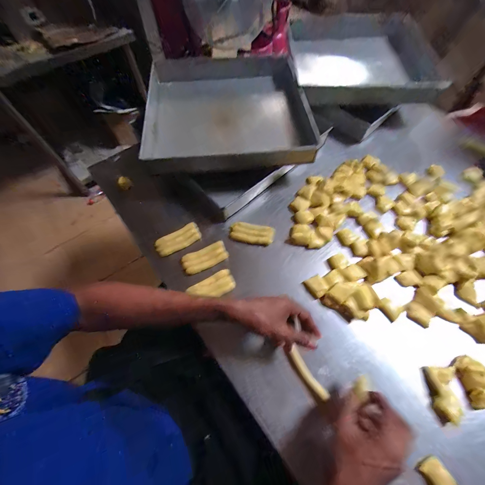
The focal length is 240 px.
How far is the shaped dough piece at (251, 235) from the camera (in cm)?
55.9
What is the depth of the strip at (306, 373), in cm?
42.1
